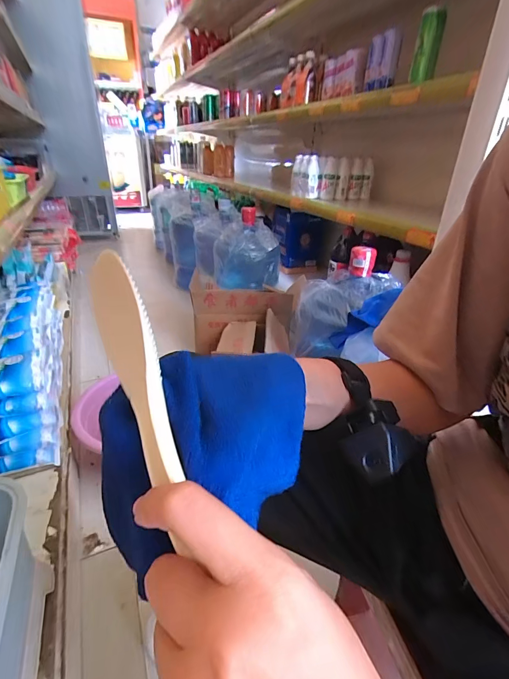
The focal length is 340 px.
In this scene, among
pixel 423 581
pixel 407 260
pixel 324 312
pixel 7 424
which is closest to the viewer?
pixel 423 581

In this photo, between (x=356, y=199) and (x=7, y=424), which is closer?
(x=7, y=424)

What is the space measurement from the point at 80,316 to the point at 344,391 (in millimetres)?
1735

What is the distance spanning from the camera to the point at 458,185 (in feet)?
2.126

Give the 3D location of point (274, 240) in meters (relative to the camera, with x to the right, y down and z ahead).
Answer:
(0.076, -0.385, 1.321)

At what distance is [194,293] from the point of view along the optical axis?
3.842 feet

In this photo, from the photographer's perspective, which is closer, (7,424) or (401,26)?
(7,424)

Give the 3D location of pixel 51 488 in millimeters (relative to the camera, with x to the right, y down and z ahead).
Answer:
(-355, 261, 595)

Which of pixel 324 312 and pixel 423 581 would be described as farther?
pixel 324 312

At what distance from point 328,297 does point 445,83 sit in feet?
1.827

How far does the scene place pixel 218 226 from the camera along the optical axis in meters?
1.603

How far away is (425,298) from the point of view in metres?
0.292

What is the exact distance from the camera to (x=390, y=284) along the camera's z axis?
83.1cm

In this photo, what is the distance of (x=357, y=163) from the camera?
130.8cm

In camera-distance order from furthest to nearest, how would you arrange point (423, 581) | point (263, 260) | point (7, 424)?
point (263, 260), point (7, 424), point (423, 581)

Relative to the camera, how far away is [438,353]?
0.281 meters

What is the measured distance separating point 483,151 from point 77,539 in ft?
3.430

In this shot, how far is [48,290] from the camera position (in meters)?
0.974

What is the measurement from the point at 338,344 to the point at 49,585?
2.039 ft

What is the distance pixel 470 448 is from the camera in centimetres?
33.7

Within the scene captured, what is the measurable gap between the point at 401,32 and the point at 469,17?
0.164 metres

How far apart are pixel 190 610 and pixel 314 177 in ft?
4.518

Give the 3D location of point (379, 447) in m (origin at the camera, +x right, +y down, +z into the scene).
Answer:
(0.077, 0.067, 0.211)
